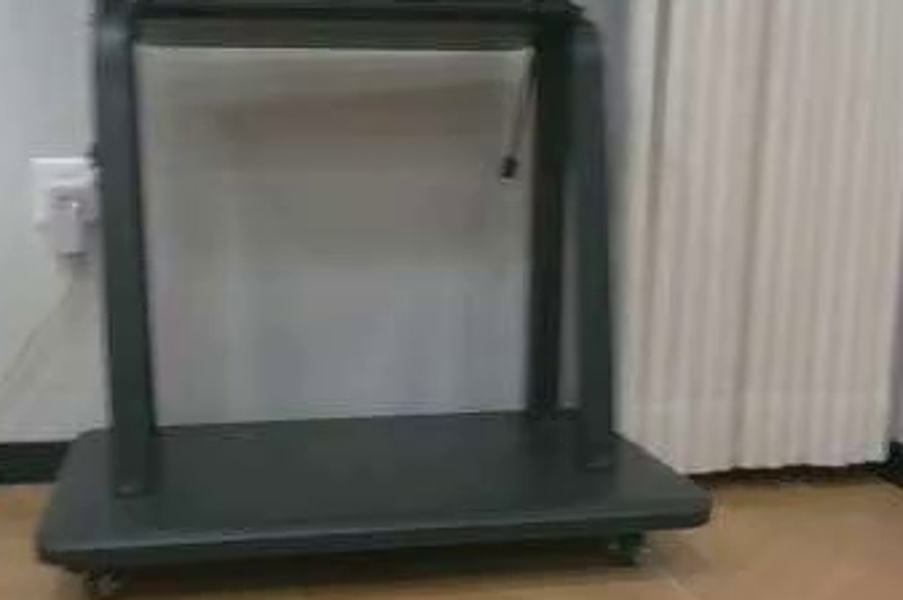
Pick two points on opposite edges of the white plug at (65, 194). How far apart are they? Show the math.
Actual span ≈ 12.9 cm
Edges: (65, 159), (65, 258)
Span in the image = 258 - 159 = 99 px
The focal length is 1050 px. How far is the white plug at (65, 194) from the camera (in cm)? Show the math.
Distance from the camera = focal length · actual span / span in the image = 1050 · 12.9 / 99 = 136.8 cm
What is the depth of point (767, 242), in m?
1.328
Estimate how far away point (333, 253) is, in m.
1.419
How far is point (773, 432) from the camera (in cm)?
139.0
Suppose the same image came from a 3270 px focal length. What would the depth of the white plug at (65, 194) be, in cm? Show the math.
Distance from the camera = focal length · actual span / span in the image = 3270 · 12.9 / 99 = 426.1 cm
